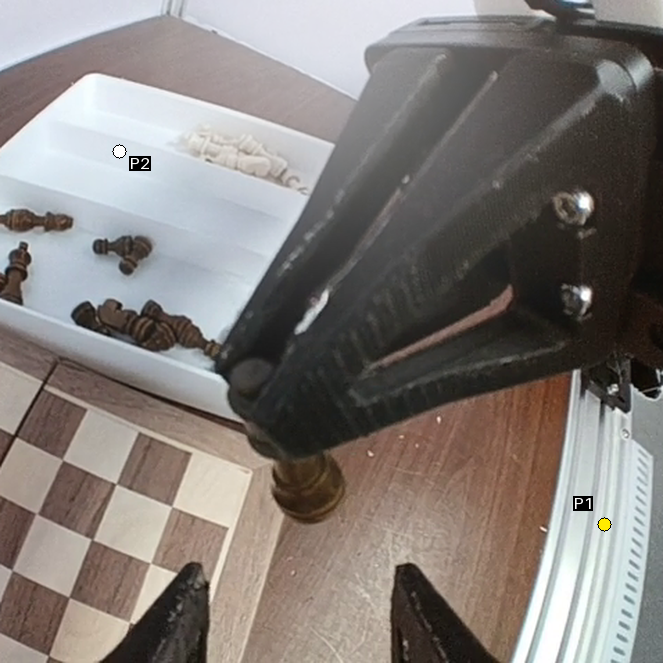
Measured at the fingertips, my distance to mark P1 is 35 cm.
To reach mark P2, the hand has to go left.
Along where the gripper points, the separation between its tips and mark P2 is 32 cm.
